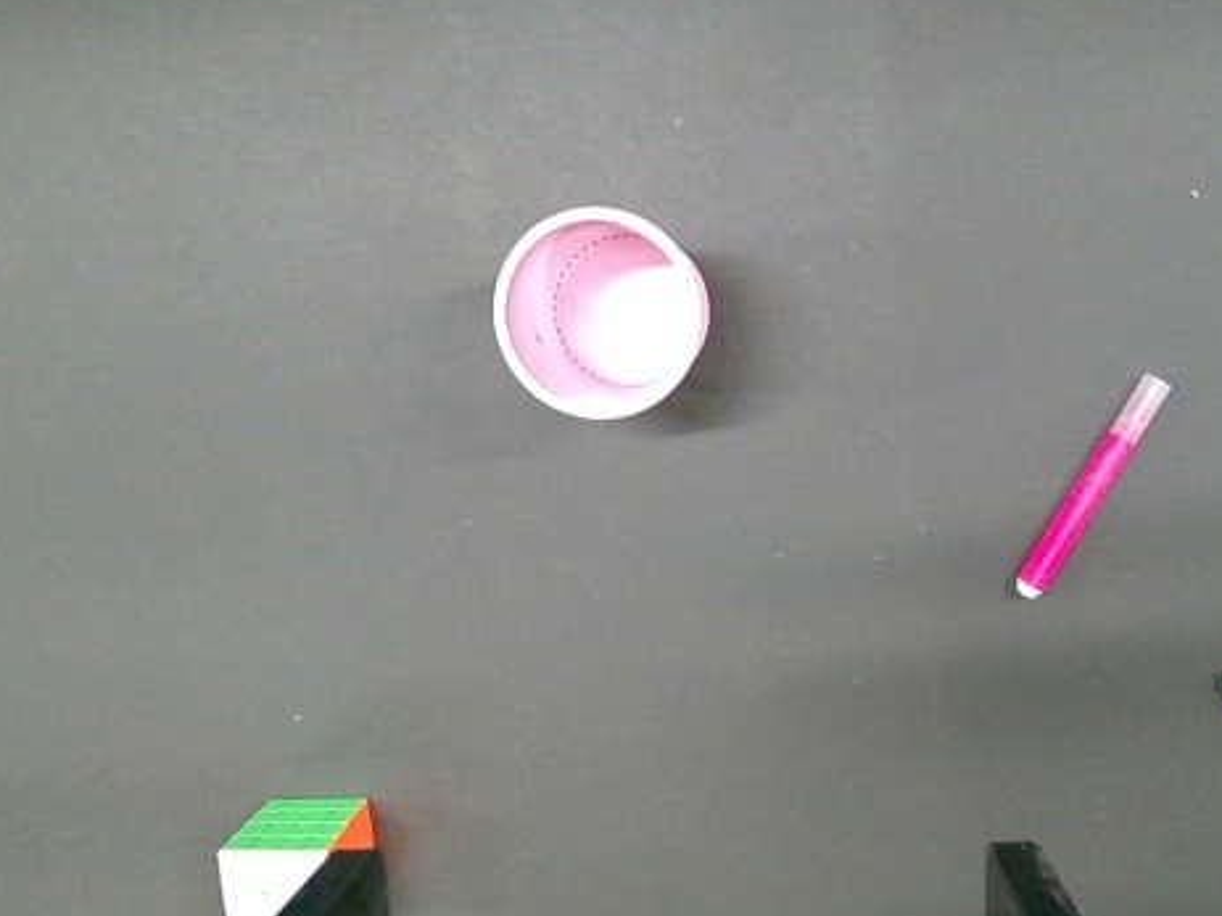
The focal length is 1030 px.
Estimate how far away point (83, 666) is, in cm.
58.7
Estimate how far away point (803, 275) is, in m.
0.53
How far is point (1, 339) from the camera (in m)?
0.55
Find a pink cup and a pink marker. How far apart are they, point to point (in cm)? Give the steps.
Pink cup: pixel (603, 310), depth: about 53.3 cm
Pink marker: pixel (1107, 463), depth: about 53.9 cm
Offset across the image: about 27.6 cm
Depth offset = 53.9 - 53.3 = 0.6 cm
Distance = sqrt(offset across the image^2 + depth offset^2) = sqrt(27.6^2 + 0.6^2) = 27.6 cm
